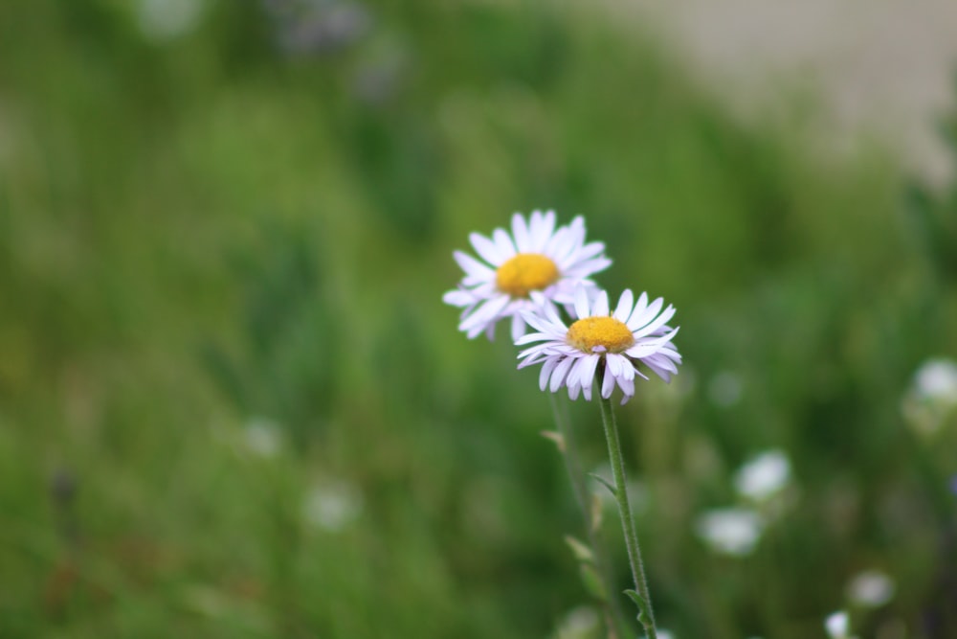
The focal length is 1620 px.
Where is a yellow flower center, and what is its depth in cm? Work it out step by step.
Pixel: (600, 334)
Edges: (567, 332), (634, 336)
Apparent size = sqrt((634 - 567)^2 + (336 - 332)^2) = 67 px
True size: about 1.3 cm
Depth = focal length * true size / apparent size = 1620 * 1.3 / 67 = 31.4 cm
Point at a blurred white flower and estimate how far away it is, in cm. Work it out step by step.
Pixel: (730, 530)
Edges: (696, 527), (761, 532)
Apparent size = sqrt((761 - 696)^2 + (532 - 527)^2) = 65 px
True size: about 1.9 cm
Depth = focal length * true size / apparent size = 1620 * 1.9 / 65 = 47.4 cm
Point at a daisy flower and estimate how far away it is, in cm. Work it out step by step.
Pixel: (523, 272)
Edges: (452, 305), (595, 241)
Apparent size = sqrt((595 - 452)^2 + (305 - 241)^2) = 157 px
True size: about 3.4 cm
Depth = focal length * true size / apparent size = 1620 * 3.4 / 157 = 35.1 cm
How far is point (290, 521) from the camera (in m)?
0.500
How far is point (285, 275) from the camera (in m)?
0.525
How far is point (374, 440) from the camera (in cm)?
58.6
